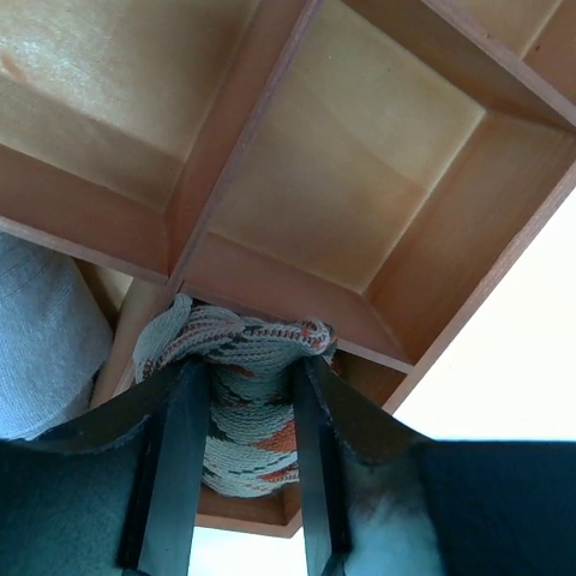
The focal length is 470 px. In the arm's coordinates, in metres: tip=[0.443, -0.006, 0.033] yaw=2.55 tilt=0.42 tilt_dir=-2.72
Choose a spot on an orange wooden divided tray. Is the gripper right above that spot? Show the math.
Orange wooden divided tray: pixel (348, 162)
Where the gripper would land: (252, 346)
Gap right in the image ≈ 0.040 m
Gap up in the image ≈ 0.048 m
Image right, in the arm's axes = (cos(yaw), sin(yaw)) = (cos(2.55), sin(2.55)) = (-0.830, 0.558)
Image up, in the arm's axes = (-sin(yaw), cos(yaw)) = (-0.558, -0.830)
Move = gap right × image right + gap up × image up = 0.040 × (-0.830, 0.558) + 0.048 × (-0.558, -0.830) = (-0.060, -0.018) m
New position = tip + move = (0.443, -0.006) + (-0.060, -0.018) = (0.383, -0.024) m
Distance to move = √((-0.060)² + (-0.018)²) = 0.063 m
Lined up (within 0.02 m)? 0.063 ≥ 0.02, so no
